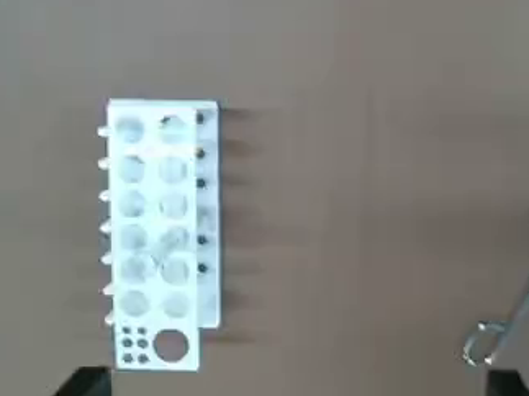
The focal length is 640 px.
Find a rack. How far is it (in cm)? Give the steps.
Pixel: (159, 236)
Opposite edges: (159, 100), (162, 370)
Size in the image = √((162 - 159)² + (370 - 100)²) = 270 px
Physical size ≈ 22.8 cm
Distance = focal length · physical size / size in the image = 640 · 22.8 / 270 = 54.0 cm
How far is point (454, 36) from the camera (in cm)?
58.2
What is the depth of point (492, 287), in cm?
62.0
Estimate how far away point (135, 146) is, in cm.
50.4
